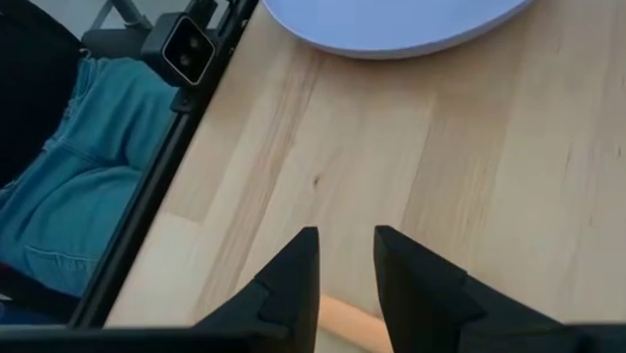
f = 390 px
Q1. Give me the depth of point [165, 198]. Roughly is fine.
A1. about 32 centimetres

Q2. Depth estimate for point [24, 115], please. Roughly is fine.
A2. about 53 centimetres

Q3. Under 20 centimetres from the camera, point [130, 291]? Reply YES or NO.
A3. NO

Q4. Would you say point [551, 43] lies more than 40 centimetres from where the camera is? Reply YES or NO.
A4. NO

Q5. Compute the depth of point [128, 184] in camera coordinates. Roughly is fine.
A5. about 50 centimetres

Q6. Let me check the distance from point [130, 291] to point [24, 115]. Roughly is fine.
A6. about 39 centimetres

